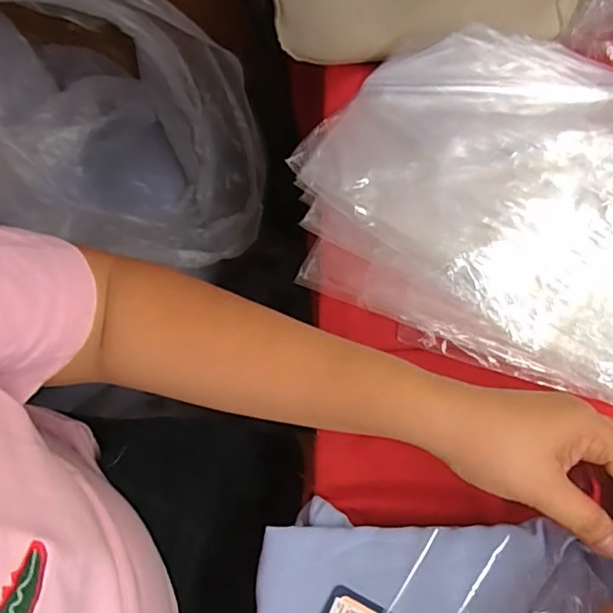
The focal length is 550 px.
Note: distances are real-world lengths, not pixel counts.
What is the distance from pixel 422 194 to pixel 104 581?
365mm

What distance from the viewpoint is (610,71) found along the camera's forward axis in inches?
18.66

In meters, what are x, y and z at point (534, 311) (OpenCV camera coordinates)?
(0.178, 0.005, 0.414)

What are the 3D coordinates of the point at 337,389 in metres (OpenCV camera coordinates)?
(0.020, 0.050, 0.325)

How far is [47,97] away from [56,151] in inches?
2.25

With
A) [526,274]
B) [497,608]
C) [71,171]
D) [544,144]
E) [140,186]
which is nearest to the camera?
[497,608]

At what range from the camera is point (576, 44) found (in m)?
0.479

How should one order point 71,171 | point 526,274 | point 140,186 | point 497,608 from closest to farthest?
1. point 497,608
2. point 526,274
3. point 71,171
4. point 140,186

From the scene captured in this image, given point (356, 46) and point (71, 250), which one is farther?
point (356, 46)

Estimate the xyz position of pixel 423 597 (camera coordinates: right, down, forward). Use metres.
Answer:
(0.075, 0.186, 0.333)

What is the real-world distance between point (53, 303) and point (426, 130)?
34.3cm

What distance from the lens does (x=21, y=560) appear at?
0.236m

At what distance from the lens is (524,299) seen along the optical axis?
1.371 feet

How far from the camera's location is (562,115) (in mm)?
485

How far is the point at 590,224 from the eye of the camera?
438mm

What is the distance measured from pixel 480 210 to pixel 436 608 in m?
0.305

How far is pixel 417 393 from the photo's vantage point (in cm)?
31.1

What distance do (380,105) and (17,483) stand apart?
1.336ft

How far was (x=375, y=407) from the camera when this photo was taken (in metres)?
0.320

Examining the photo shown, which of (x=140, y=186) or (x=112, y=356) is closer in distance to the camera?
(x=112, y=356)

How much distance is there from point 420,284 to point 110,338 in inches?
9.08

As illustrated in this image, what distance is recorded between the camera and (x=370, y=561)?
13.63 inches

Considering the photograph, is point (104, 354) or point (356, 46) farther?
point (356, 46)
